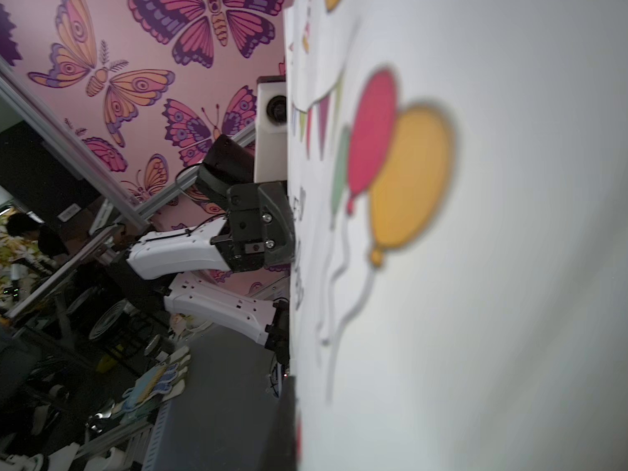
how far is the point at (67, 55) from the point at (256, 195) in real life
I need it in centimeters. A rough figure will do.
63
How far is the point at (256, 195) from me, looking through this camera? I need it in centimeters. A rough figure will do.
23
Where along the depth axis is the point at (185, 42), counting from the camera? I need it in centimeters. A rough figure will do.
56
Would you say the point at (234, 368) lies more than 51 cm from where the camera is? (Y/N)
Y
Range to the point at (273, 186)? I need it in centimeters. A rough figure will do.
22
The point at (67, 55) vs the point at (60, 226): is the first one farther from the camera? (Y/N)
N
